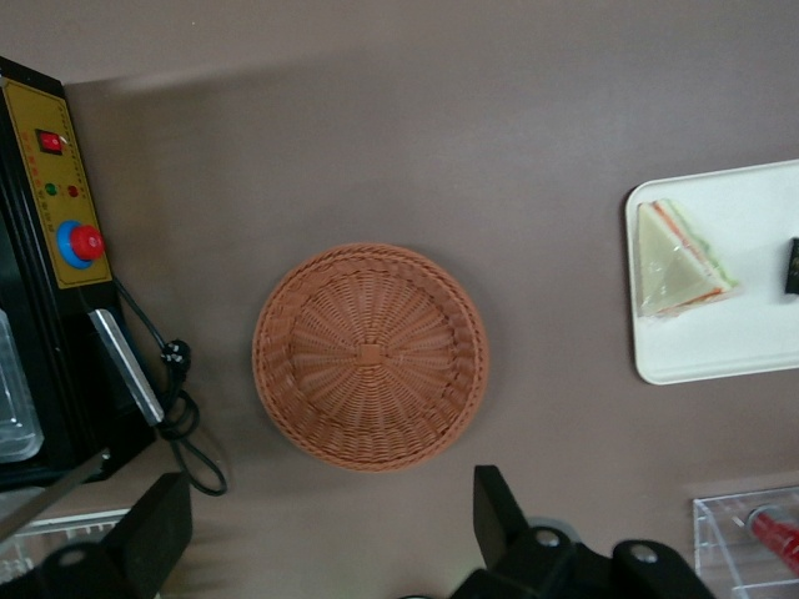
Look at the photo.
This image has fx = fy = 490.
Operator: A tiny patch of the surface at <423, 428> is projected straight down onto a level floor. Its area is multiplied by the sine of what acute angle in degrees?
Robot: About 48 deg
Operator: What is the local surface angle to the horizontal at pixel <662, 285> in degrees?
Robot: About 0 deg
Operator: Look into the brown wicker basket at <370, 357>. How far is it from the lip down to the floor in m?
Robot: About 0.045m
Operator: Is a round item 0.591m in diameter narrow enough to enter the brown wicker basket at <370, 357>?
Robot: Nope
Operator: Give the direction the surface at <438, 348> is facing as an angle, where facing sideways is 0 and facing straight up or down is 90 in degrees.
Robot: About 84 deg
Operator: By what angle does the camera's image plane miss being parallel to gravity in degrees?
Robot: About 82 deg
